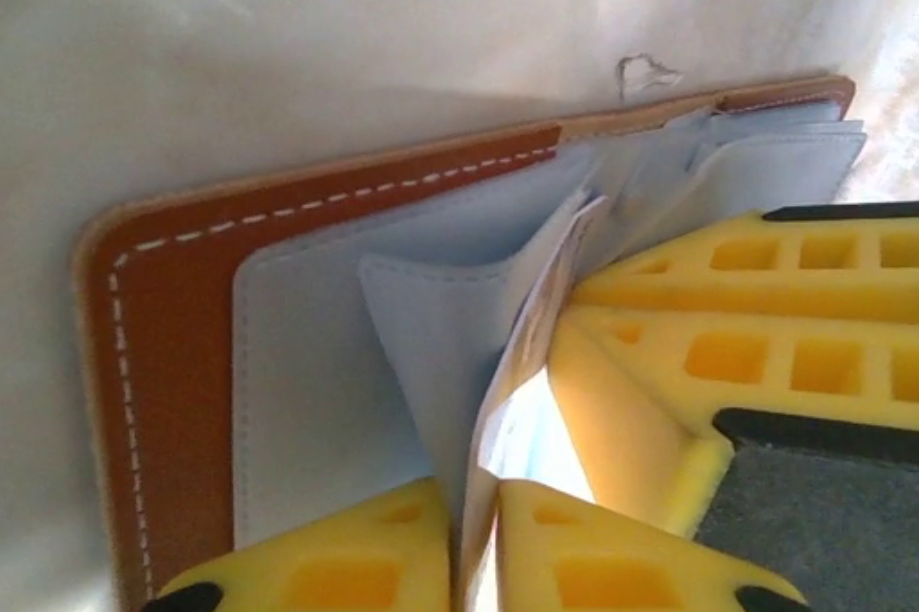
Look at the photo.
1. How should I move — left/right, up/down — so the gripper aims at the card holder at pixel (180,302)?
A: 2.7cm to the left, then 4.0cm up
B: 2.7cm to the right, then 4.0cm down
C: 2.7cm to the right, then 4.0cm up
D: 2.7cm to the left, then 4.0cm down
A
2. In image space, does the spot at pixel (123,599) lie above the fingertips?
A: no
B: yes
A
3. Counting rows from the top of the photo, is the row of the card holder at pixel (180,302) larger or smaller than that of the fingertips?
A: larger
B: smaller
B
